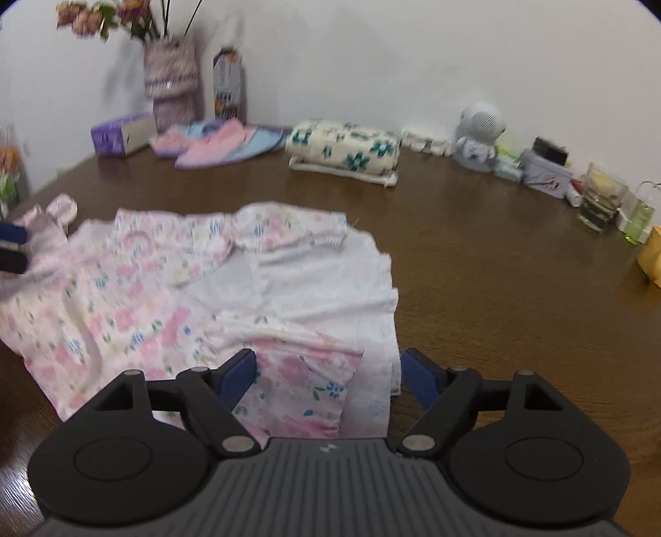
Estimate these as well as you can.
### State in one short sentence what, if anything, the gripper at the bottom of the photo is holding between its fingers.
The gripper's fingers are open and not holding anything between them.

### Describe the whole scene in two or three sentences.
A pink and white floral garment or cloth lies spread on a dark brown table in front of a black gripper with blue-tipped fingers. Along the back of the table, near a white wall, are a vase of flowers, a purple box, folded cloths, a small astronaut-like figure, a glass and other small items. Part of another dark gripper shows at the left edge.

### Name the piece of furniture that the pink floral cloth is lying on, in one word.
Table

### Please tell me the depth of the bottle at (227, 83) as seen from the camera.
528 millimetres, roughly.

### Please report the distance between the lens and the rolled floral cloth at (343, 149).
Maybe 392 millimetres.

### What's the camera's distance to the purple tissue box at (120, 134)?
It's 454 millimetres away.

